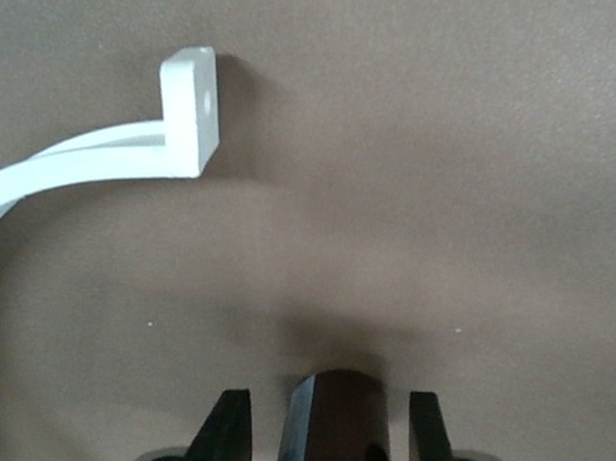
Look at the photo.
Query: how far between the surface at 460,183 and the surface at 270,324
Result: Approximately 64 millimetres
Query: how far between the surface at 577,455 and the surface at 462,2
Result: Approximately 133 millimetres
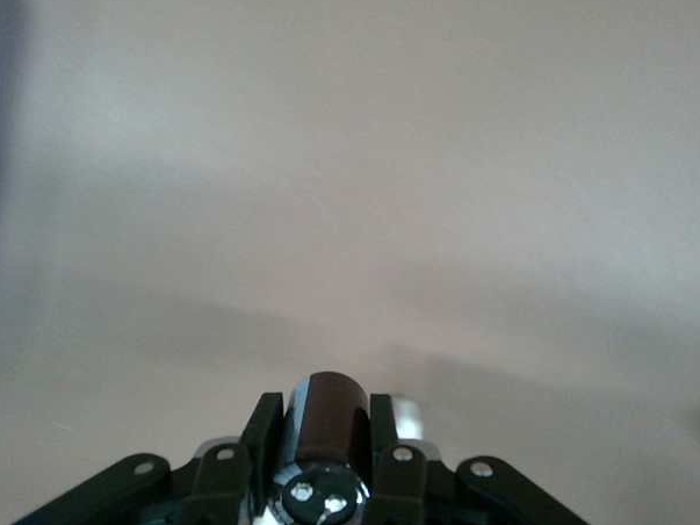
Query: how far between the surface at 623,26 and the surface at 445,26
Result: Approximately 92 millimetres
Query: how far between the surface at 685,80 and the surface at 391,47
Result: Approximately 154 millimetres
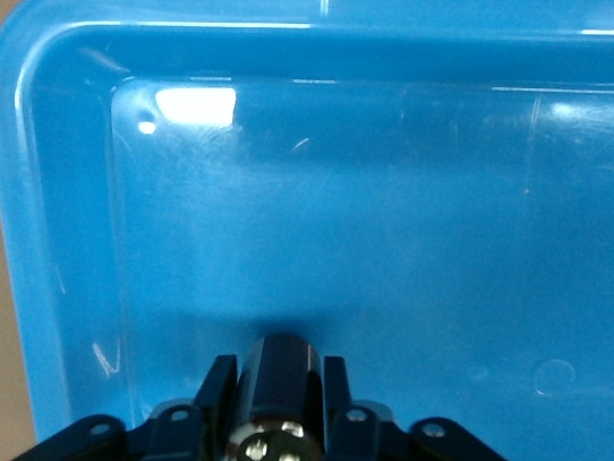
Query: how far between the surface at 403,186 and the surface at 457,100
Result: Approximately 34 millimetres
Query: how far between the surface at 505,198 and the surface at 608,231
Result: Approximately 40 millimetres
